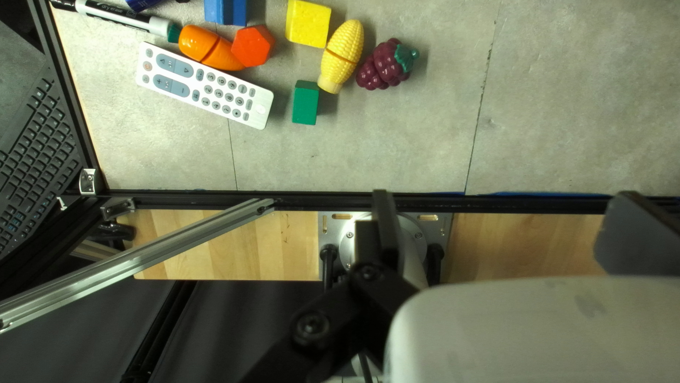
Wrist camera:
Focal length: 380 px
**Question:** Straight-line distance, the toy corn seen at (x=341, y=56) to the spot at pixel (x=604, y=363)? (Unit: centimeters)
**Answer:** 37.2 cm

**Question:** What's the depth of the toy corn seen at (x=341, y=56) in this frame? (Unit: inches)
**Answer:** 15.4 in

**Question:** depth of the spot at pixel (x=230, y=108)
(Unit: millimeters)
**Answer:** 430 mm

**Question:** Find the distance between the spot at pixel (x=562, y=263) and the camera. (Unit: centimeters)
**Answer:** 57.3 cm

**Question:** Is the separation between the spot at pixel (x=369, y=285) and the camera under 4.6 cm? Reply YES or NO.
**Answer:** NO

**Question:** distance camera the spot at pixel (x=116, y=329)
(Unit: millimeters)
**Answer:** 1011 mm

